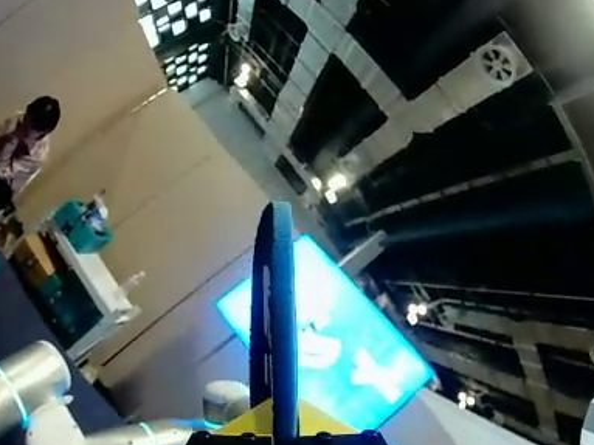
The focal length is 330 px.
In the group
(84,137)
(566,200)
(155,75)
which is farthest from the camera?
(566,200)

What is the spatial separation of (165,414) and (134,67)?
258.9 centimetres

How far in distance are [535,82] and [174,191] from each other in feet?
14.179

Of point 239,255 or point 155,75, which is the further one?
point 155,75

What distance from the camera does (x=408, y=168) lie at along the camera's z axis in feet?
19.296

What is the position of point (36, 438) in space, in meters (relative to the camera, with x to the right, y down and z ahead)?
(-0.360, 0.275, 0.265)

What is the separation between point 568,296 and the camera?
391.6 centimetres

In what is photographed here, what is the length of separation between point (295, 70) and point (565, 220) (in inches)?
229.03

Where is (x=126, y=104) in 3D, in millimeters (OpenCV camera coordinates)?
(-1390, -1035, 2354)

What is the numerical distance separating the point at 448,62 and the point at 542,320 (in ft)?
15.144

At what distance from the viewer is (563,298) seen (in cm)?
400.9

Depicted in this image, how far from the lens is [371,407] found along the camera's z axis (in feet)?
4.414

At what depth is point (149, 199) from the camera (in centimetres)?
219.2

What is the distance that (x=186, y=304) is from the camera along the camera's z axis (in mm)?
1998

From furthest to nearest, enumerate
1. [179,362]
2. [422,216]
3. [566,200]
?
[422,216], [566,200], [179,362]

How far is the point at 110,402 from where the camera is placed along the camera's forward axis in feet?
5.616

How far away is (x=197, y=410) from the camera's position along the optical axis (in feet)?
5.967

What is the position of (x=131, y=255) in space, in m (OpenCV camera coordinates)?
(-1.137, 0.192, 2.044)

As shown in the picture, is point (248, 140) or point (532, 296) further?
point (248, 140)

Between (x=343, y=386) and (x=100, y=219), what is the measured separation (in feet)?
5.460

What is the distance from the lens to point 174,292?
2.011m

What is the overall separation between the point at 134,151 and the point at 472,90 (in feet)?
13.943
